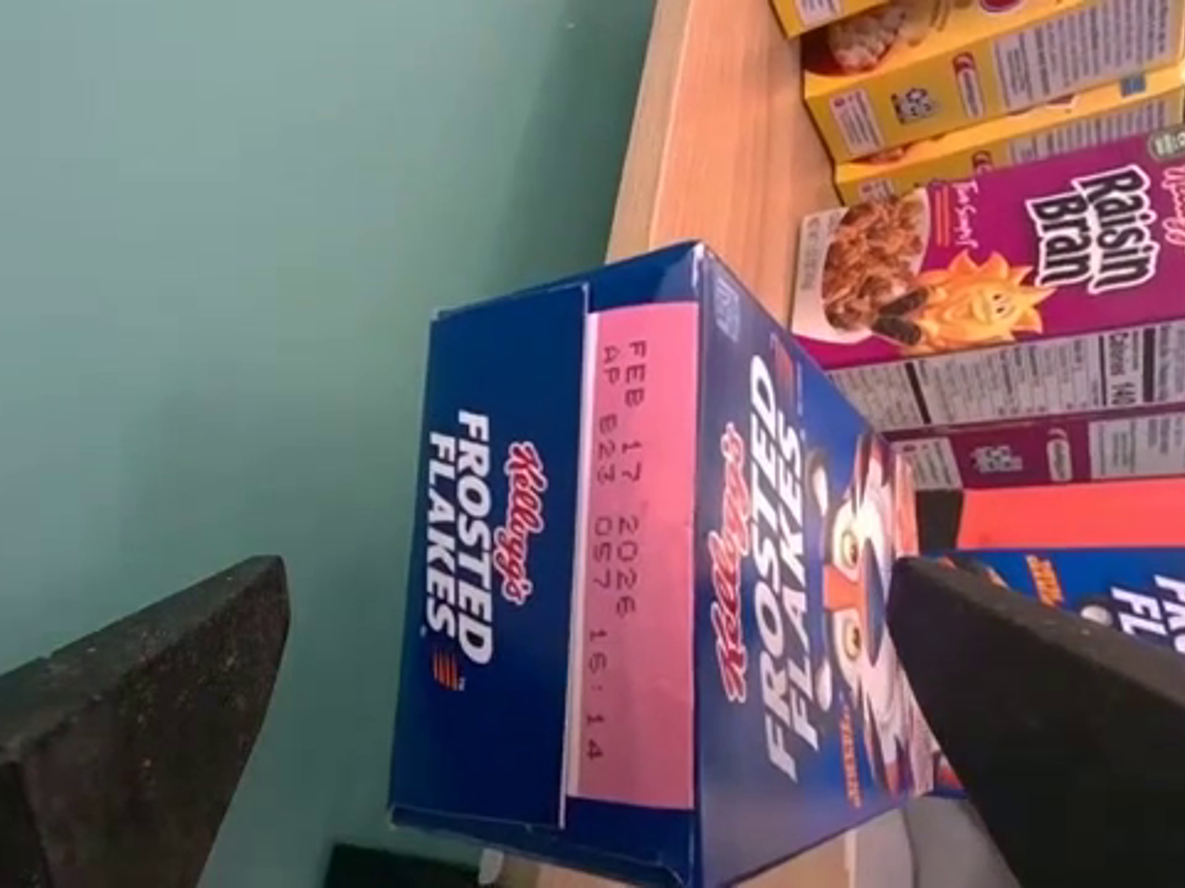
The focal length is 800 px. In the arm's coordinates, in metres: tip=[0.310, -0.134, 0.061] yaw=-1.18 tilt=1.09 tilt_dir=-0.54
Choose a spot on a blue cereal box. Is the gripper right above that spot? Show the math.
Blue cereal box: at (638, 568)
Spot straight below the gripper: (594, 592)
Gap right in the image ≈ -0.028 m, ignoring height (the point only appears right of the landing spot because of the viewpoint)
Gap up in the image ≈ 0.001 m
Image right, in the arm's axes = (cos(yaw), sin(yaw)) = (cos(-1.18), sin(-1.18)) = (0.381, -0.925)
Image up, in the arm's axes = (-sin(yaw), cos(yaw)) = (0.925, 0.381)
Move = gap right · image right + gap up · image up = -0.028 · (0.381, -0.925) + 0.001 · (0.925, 0.381) = (-0.010, 0.026) m
New position = tip + move = (0.310, -0.134) + (-0.010, 0.026) = (0.300, -0.108) m
Distance to move = √((-0.010)² + 0.026²) = 0.028 m
Lined up (within 0.02 m)? 0.028 ≥ 0.02, so no
